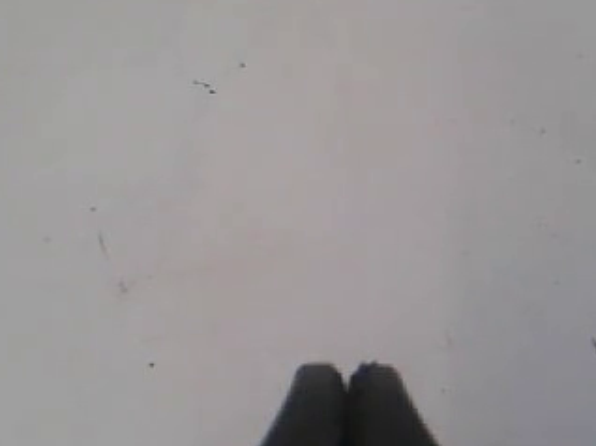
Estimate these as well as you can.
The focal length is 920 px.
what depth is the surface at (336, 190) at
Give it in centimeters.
28.2 cm.
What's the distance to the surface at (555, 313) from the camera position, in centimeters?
26.1 cm.
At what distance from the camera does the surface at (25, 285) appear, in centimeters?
26.0 cm.
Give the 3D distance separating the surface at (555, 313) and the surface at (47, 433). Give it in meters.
0.140 m.
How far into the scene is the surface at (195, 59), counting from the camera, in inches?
12.3 in.
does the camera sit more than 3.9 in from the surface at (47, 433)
Yes.
